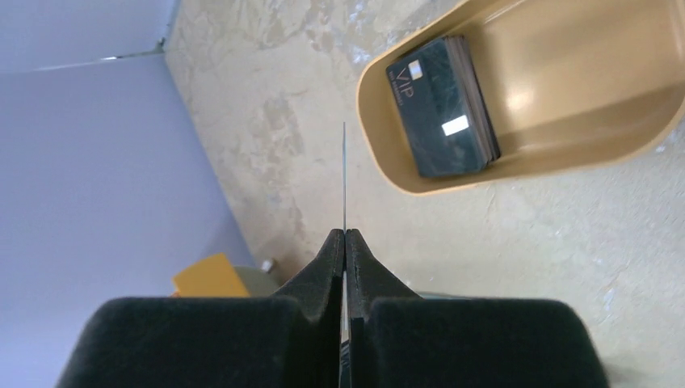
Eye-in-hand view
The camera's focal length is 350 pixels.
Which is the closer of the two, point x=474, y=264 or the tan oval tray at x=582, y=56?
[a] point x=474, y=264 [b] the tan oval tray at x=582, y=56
[b] the tan oval tray at x=582, y=56
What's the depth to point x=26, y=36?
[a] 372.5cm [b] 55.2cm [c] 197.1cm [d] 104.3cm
[b] 55.2cm
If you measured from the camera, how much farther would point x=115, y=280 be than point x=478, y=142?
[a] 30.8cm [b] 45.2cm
[b] 45.2cm
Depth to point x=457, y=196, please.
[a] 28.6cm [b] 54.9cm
[a] 28.6cm
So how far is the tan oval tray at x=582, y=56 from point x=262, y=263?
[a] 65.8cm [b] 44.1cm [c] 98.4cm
[a] 65.8cm
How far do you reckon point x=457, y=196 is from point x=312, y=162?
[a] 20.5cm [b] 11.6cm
[a] 20.5cm
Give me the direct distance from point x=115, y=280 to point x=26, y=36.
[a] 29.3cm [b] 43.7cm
[b] 43.7cm
